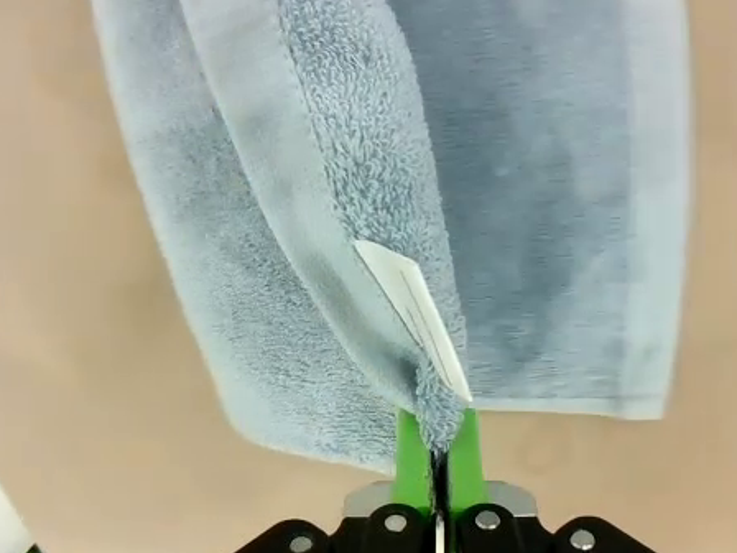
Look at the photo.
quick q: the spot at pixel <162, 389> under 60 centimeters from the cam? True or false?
true
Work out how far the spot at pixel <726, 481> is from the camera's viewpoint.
It's 19.8 centimeters away.
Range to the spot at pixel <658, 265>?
Depth: 17.3 centimeters.
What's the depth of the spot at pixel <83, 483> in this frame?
That's 33.3 centimeters.
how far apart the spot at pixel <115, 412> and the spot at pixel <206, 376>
7.5 centimeters
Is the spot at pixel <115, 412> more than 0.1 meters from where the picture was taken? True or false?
true
